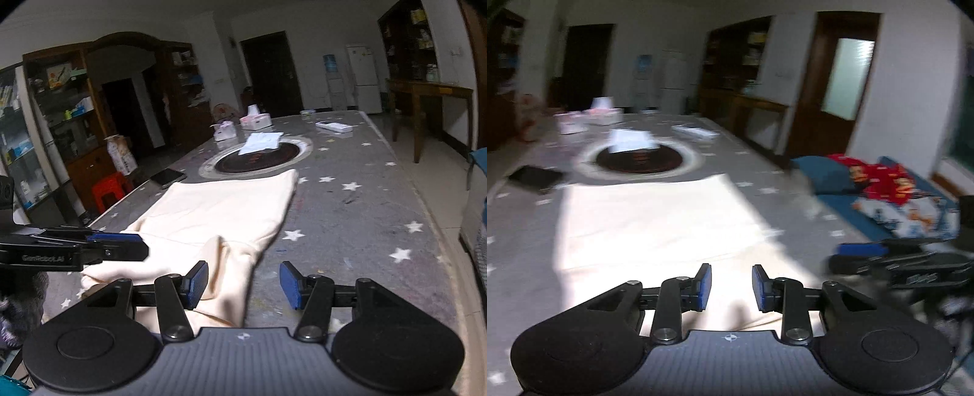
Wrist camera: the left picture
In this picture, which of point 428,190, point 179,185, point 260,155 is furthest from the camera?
point 428,190

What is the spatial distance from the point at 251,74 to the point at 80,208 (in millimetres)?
4322

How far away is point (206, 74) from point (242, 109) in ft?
3.461

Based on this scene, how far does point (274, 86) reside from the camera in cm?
436.7

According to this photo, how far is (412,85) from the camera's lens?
4.325 feet

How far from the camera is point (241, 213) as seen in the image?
1.106ft

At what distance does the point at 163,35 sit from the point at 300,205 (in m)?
4.149

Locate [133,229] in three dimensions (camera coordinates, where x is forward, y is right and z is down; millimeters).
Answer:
(376, -199, 33)

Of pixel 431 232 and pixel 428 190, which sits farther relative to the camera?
pixel 428 190

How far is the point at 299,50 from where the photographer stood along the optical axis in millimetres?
3775

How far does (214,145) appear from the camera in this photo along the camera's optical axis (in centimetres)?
85.6

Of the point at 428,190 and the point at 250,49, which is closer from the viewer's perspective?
the point at 428,190

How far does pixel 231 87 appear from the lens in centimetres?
391.9

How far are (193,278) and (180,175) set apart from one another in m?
0.516

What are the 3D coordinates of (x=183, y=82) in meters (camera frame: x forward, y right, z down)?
(3.526, -1.074, -2.322)

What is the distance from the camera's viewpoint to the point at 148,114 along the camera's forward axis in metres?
4.483

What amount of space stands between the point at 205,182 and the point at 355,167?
0.333 metres

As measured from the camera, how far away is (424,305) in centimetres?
13.7

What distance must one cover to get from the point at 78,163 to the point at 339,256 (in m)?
2.363

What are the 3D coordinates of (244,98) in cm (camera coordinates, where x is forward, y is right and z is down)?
(424.2, 1.9, -230.6)

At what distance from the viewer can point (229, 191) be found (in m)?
0.416

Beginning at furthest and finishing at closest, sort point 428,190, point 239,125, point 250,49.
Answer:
1. point 250,49
2. point 428,190
3. point 239,125

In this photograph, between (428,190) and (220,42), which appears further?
(220,42)
